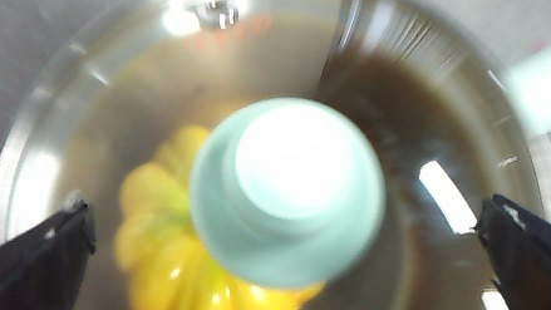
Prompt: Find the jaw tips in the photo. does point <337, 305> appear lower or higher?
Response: lower

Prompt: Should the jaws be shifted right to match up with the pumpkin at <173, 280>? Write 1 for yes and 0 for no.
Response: 0

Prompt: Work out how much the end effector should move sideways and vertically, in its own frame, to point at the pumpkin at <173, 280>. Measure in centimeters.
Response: 3.9 centimeters to the left; 5.8 centimeters down

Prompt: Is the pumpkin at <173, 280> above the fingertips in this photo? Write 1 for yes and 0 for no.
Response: 0

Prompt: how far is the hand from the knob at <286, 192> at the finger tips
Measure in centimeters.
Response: 0.5 centimeters

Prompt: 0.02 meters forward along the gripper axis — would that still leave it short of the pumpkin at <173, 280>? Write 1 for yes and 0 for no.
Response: 1

